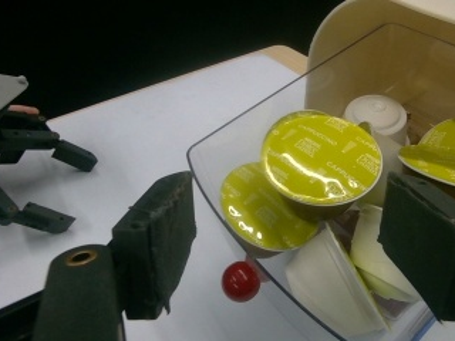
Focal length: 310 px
Q: the small red knob at 241,282 broader than 4 centimetres
(yes/no)
A: No.
Q: Distance of the small red knob at 241,282 from the lens? Measure in centimeters. No need to be exact. Don't use digits.
A: Thirteen centimetres.
